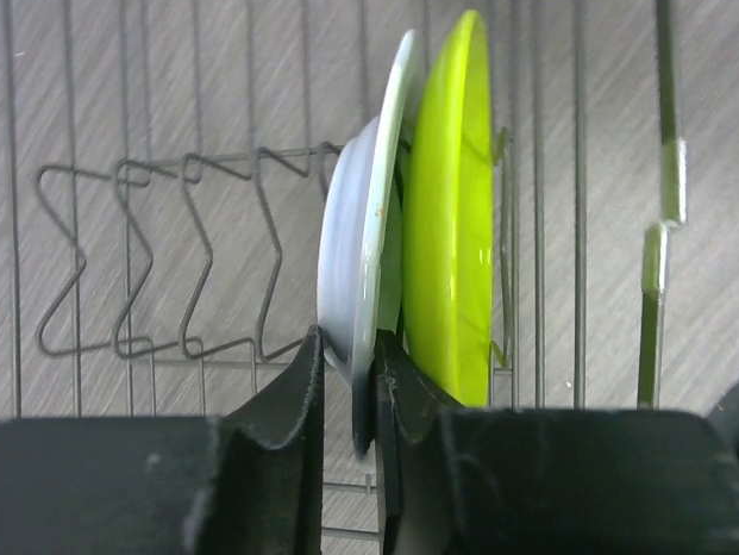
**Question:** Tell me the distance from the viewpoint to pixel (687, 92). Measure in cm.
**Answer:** Roughly 22.0 cm.

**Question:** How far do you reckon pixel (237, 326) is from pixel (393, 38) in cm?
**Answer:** Best guess: 17.8 cm.

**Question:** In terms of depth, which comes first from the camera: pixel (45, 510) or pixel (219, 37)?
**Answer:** Pixel (45, 510) is nearer the lens.

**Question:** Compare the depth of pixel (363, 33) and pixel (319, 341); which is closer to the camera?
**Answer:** It's pixel (319, 341).

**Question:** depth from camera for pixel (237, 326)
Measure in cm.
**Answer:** The camera is 26.5 cm from pixel (237, 326).

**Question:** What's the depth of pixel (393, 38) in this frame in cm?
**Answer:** Roughly 24.6 cm from the viewpoint.

